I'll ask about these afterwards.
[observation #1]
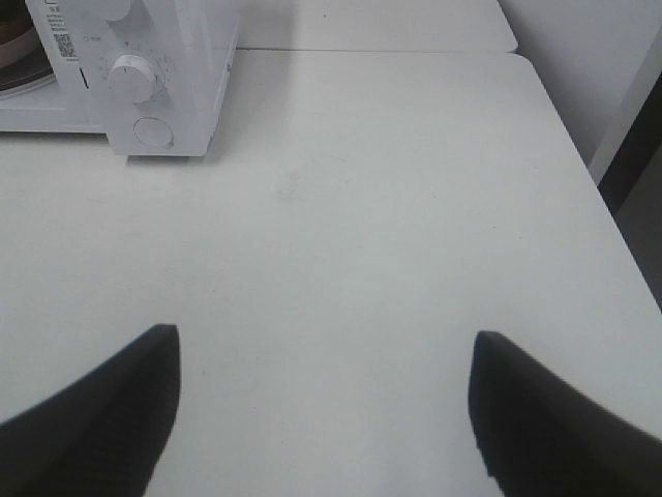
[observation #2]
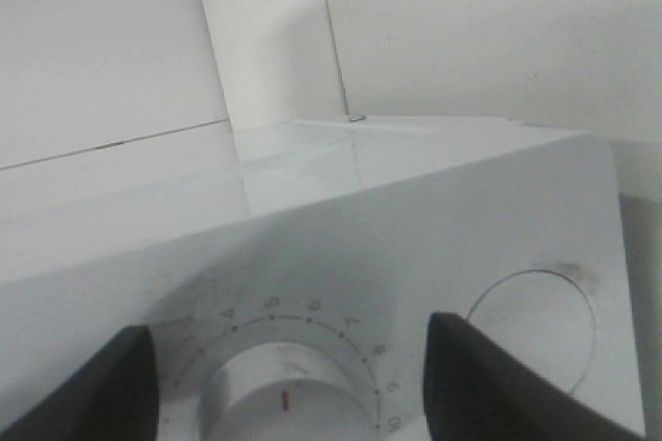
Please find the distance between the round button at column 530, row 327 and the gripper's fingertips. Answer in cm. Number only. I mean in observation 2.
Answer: 6.3
